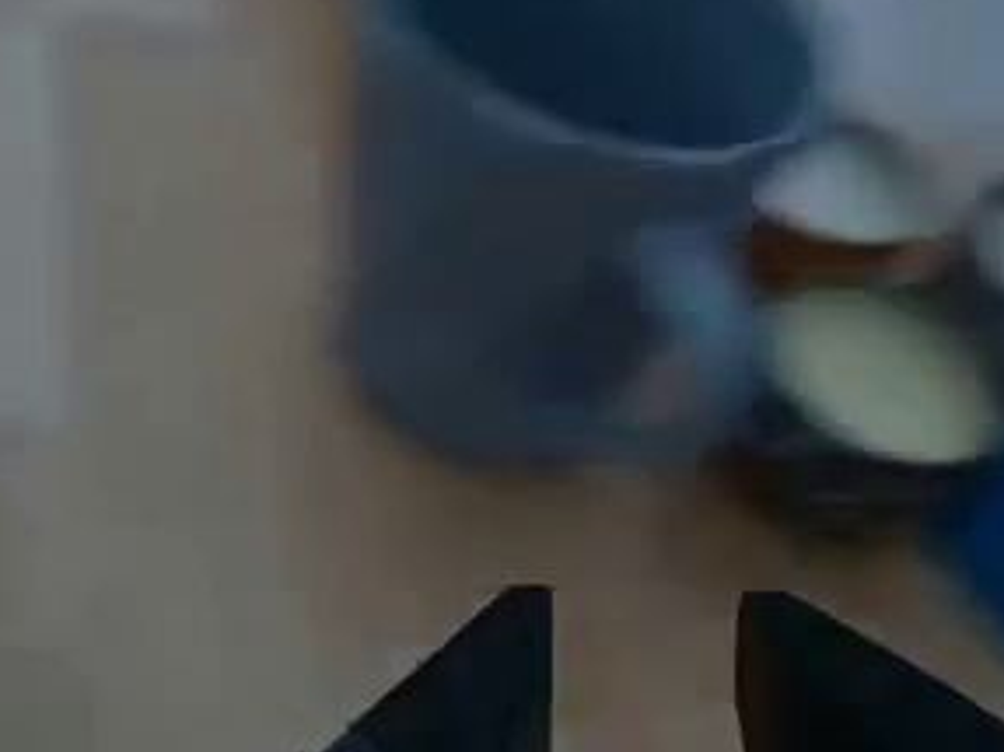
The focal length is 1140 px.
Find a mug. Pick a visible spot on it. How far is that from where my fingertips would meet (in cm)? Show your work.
Where the fingertips would meet: pixel (643, 634), depth ≈ 10.9 cm
Mug: pixel (585, 50), depth ≈ 24.2 cm
Ahead = object depth − fingertip depth = 24.2 − 10.9 = 13.3 cm
Right of the fingertips ≈ 0.1 cm
Down from the fingertips ≈ -10.2 cm
Total distance = √(ahead² + right² + down²) = √(13.3² + 0.1² + (-10.2)²) = 16.8 cm
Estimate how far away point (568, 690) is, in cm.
23.0
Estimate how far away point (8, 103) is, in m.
0.283
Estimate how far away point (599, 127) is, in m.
0.250
